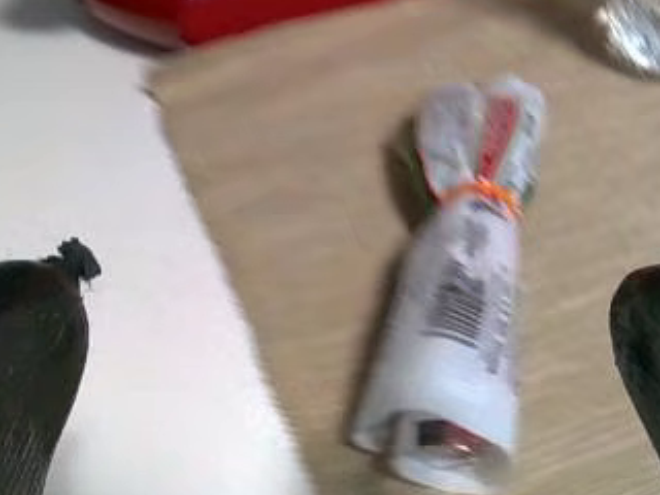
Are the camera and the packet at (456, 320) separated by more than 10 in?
no
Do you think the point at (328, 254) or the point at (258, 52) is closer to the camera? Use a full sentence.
Looking at the point at (328, 254) and the point at (258, 52), the camera sits closer to the point at (328, 254).
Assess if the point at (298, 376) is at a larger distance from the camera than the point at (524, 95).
no
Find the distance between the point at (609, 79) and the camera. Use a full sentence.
The depth of the point at (609, 79) is 11.7 in.
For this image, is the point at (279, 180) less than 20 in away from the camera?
yes
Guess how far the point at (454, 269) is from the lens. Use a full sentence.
The camera is separated from the point at (454, 269) by 8.2 in.
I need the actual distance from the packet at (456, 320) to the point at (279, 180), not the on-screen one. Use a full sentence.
The 3D distance between the packet at (456, 320) and the point at (279, 180) comes to 4.0 in.
